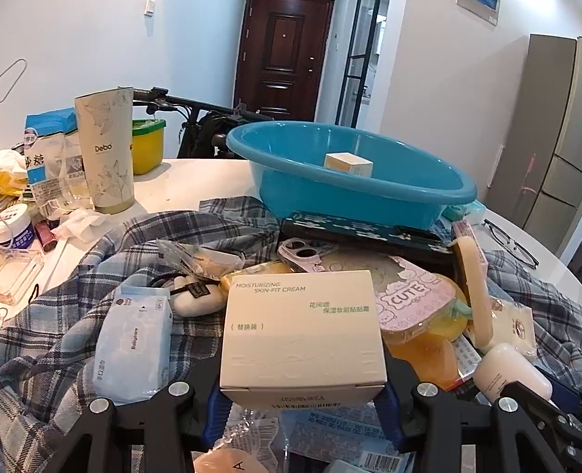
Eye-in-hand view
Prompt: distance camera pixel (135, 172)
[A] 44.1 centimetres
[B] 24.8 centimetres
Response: A

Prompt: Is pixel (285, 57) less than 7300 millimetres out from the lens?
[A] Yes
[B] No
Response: A

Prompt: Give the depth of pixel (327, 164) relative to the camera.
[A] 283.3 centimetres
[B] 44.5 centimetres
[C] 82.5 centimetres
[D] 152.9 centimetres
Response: B

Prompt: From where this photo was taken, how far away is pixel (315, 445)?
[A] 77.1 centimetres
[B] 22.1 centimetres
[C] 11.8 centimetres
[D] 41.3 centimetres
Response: C

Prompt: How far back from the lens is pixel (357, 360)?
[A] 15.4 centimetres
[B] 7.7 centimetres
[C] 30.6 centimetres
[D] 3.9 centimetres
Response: B

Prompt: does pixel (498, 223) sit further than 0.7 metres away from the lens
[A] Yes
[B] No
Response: B

